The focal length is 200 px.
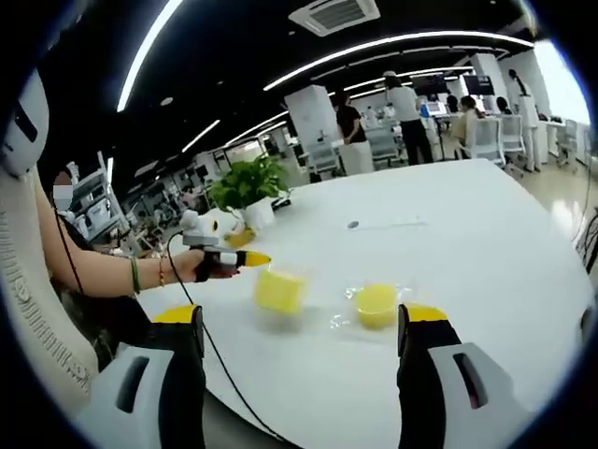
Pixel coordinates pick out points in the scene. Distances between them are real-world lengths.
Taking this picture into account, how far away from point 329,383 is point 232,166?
81.0 centimetres

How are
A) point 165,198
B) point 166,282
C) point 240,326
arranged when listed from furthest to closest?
1. point 165,198
2. point 240,326
3. point 166,282

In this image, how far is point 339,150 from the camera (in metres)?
2.91

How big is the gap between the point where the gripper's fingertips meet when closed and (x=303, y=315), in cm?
28.3

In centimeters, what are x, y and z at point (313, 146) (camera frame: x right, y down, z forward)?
(25.5, -149.3, 373.4)

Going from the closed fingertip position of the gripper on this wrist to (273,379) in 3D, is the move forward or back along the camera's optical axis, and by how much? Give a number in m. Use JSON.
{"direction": "forward", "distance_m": 0.127}

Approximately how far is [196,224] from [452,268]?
52.9 cm

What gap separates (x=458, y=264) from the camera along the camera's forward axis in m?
0.31

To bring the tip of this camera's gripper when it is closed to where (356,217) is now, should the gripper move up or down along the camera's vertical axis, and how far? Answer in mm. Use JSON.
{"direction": "up", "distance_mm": 69}

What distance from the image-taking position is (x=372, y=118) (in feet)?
15.95

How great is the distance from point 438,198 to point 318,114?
5212 millimetres

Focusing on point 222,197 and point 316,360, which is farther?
point 222,197

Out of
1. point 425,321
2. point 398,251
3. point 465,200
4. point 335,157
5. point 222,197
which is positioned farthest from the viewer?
point 335,157

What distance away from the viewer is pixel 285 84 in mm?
4337

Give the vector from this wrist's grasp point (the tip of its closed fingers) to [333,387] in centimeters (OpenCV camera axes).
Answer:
(3.7, 19.2, 8.5)

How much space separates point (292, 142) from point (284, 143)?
24.3 centimetres

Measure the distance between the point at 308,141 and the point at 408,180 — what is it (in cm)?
492.6

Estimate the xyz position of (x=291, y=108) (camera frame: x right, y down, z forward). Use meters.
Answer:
(-0.276, -3.211, 4.991)

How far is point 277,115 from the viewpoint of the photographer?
505.0 centimetres

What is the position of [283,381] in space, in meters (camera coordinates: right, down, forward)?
(-0.028, 0.265, 0.247)

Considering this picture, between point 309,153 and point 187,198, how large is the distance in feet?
12.57

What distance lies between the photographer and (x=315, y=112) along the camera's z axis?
4892 mm

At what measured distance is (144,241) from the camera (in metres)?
3.89

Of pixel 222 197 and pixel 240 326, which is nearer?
pixel 240 326

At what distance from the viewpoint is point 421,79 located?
2073 mm

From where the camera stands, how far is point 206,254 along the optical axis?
347 mm

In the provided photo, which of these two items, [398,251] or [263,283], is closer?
[263,283]
